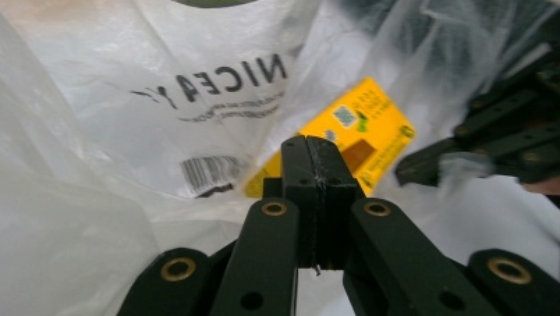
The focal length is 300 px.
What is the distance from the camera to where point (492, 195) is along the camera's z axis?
0.344m

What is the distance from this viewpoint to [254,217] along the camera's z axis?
0.236 ft

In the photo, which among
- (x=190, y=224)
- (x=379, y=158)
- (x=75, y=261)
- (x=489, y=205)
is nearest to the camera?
(x=379, y=158)

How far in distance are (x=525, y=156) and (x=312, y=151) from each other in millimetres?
139

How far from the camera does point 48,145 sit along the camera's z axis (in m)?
0.180

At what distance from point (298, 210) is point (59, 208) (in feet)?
0.529

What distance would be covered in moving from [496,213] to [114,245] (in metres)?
0.371

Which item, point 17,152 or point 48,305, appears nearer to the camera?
point 48,305

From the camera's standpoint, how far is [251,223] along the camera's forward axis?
0.069 m

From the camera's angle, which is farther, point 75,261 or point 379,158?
point 75,261

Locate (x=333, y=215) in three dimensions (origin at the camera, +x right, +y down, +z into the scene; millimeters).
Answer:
(14, 15, 82)

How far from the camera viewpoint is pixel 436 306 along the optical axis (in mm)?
47

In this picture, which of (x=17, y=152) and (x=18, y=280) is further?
(x=17, y=152)

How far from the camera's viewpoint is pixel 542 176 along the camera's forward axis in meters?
0.168

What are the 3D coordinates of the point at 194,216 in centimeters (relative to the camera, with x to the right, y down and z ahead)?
(-5.7, 3.9, 20.2)

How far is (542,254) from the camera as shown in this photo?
13.25 inches

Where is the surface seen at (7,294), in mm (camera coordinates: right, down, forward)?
(-135, 68, 147)

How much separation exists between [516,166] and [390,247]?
6.25 inches

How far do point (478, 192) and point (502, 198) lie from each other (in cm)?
4.0

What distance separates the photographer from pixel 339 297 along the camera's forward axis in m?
0.216

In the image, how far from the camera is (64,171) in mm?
179

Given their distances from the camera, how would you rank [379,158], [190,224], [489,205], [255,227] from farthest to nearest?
1. [489,205]
2. [190,224]
3. [379,158]
4. [255,227]

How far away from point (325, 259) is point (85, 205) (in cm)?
15.6
